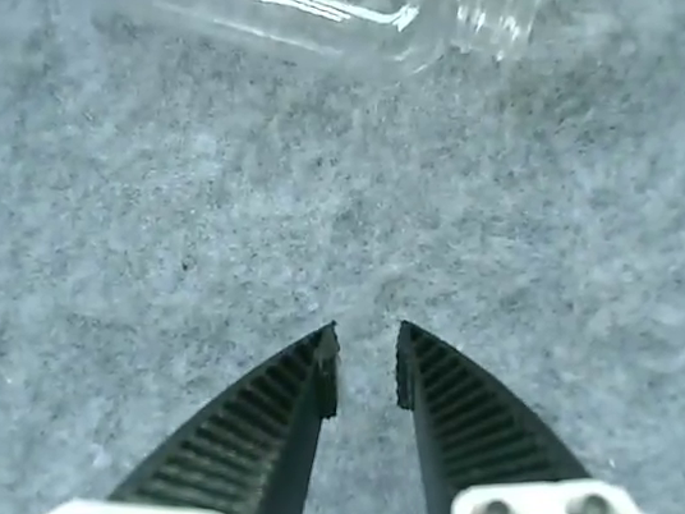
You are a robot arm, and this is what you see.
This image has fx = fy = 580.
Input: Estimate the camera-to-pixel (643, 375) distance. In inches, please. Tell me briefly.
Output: Roughly 5.0 inches from the viewpoint.
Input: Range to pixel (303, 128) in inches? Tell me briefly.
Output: 5.6 inches or so.
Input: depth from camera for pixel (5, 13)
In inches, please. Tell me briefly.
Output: Roughly 6.3 inches from the viewpoint.
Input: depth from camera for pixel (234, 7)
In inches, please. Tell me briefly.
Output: Roughly 5.7 inches.
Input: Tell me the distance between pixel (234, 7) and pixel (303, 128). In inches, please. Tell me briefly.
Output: The distance is about 1.4 inches.
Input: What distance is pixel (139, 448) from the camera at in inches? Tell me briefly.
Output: Close to 6.0 inches.
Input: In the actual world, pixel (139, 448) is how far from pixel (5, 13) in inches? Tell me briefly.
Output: Close to 4.8 inches.
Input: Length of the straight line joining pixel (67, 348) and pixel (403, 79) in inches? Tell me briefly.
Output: It's about 4.4 inches.
